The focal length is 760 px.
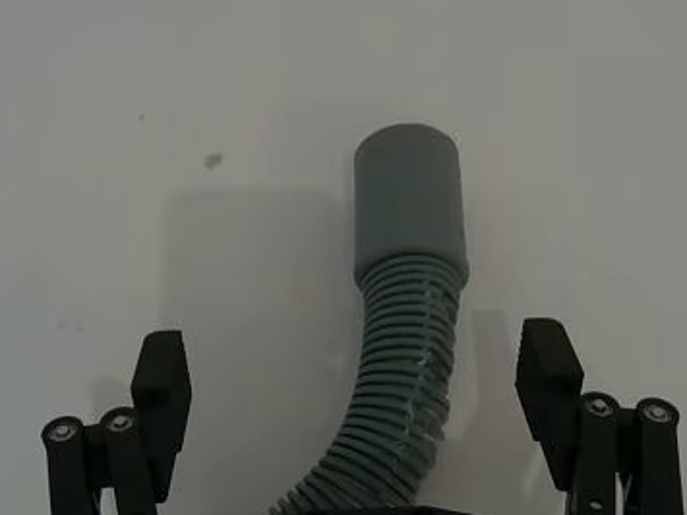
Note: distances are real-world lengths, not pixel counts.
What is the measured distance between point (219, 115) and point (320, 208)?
0.156 ft

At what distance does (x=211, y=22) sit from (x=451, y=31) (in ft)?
0.26

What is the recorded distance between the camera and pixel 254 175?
0.737ft

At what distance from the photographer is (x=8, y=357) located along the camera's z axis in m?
0.20

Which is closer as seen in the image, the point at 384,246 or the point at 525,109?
the point at 384,246

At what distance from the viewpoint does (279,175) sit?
224 millimetres

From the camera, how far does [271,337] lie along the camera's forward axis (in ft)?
0.65

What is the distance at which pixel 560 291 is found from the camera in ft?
0.66

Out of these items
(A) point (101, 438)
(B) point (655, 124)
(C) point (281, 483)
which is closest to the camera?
(A) point (101, 438)

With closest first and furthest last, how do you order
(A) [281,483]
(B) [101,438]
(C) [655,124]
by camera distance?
1. (B) [101,438]
2. (A) [281,483]
3. (C) [655,124]

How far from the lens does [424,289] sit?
15.7 cm

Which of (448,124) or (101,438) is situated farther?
(448,124)

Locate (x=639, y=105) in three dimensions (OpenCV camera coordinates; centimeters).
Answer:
(8.9, -4.6, 23.0)

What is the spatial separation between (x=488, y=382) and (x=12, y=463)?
0.394 feet

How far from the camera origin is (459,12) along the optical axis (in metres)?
0.25

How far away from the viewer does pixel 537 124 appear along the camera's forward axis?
0.23 m

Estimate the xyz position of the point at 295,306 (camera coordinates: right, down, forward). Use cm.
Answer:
(-1.3, 1.3, 20.3)

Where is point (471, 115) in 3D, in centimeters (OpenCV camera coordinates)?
(3.8, -4.3, 23.1)

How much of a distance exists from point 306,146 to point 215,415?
0.280 ft

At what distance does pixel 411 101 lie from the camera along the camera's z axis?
0.770ft

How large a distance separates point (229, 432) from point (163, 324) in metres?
0.04

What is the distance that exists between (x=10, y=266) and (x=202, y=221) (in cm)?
5.6

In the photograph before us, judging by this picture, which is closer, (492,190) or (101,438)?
(101,438)
